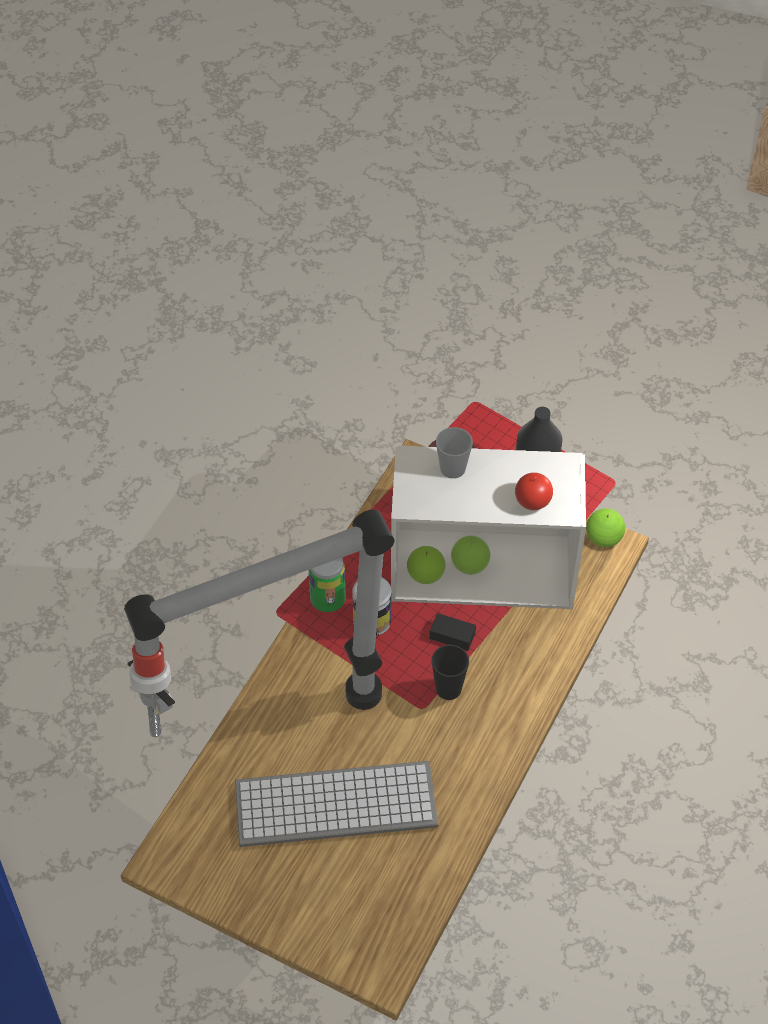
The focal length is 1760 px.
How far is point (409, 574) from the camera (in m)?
3.448
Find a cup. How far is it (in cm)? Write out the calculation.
Position in the image: (453, 451)
Edges: (454, 427), (454, 478)
Size in pixels = 478 - 427 = 51 px
Real size ≈ 9.5 cm
Distance = focal length · real size / size in pixels = 1760 · 9.5 / 51 = 327.8 cm
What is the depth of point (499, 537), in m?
3.527
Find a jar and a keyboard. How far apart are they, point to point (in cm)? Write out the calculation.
Jar: pixel (328, 586), depth ≈ 335.3 cm
Keyboard: pixel (335, 803), depth ≈ 317.6 cm
Difference in the image plane ≈ 38.5 cm
Depth difference = 335.3 - 317.6 = 17.7 cm
Distance = √(difference in the image plane² + depth difference²) = √(38.5² + 17.7²) = 42.4 cm
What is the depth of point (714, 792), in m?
4.046
